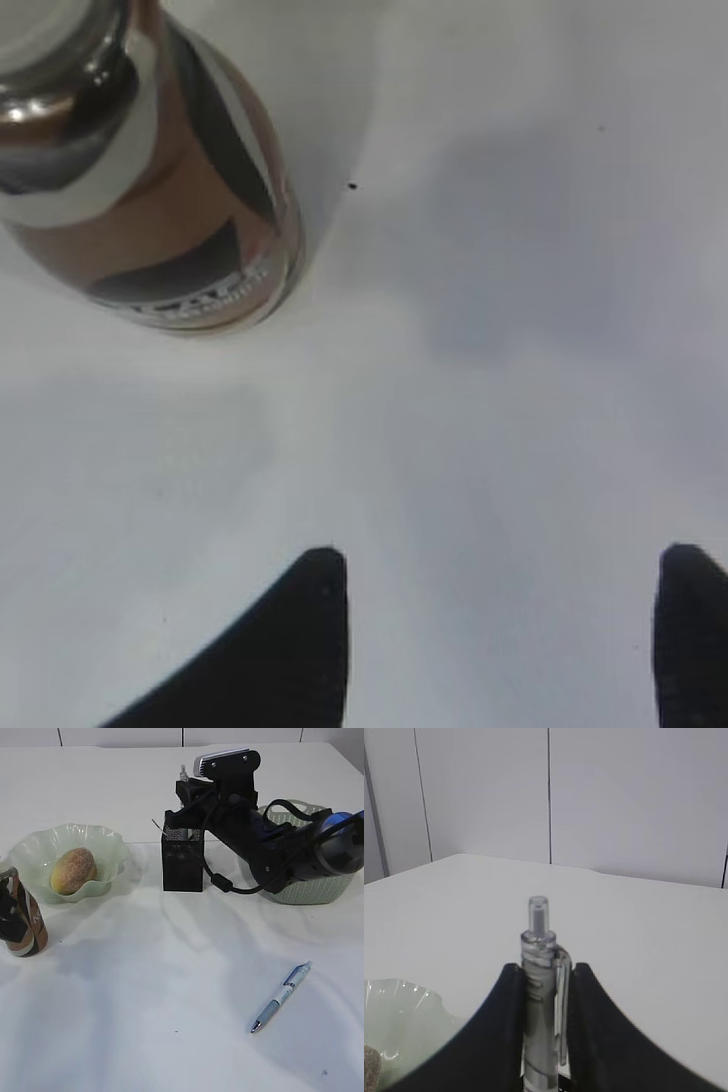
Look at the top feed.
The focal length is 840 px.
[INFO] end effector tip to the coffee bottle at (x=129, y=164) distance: 8.9 centimeters.
